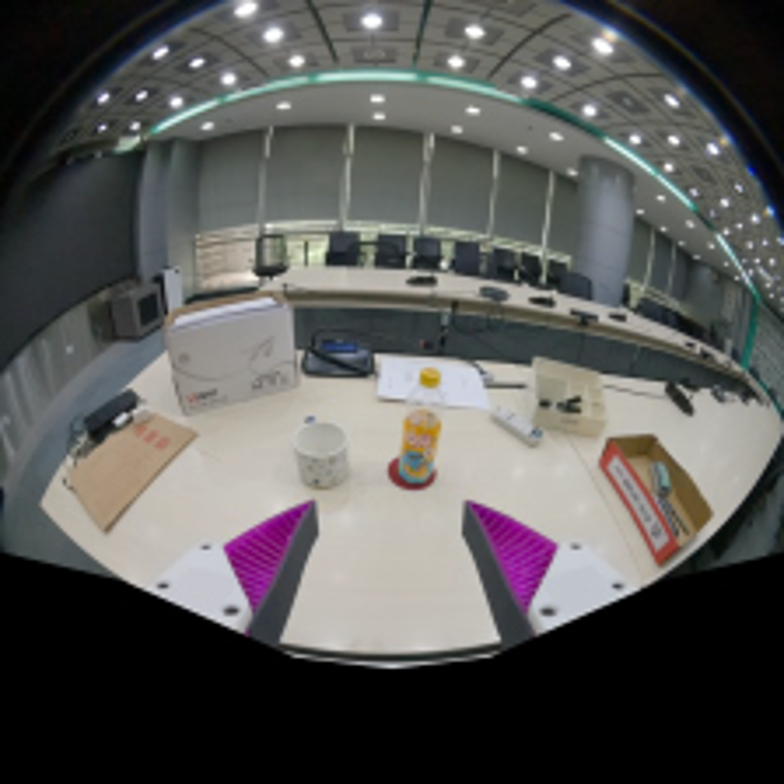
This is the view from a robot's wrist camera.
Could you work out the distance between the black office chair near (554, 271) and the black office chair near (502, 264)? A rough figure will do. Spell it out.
One thousand six hundred twelve millimetres.
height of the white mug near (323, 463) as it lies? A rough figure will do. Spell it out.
Eighty-one millimetres.
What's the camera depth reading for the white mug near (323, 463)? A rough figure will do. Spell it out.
Four hundred seventy-two millimetres.
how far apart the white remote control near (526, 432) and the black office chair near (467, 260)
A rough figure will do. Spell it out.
Four thousand nine hundred seventy millimetres.
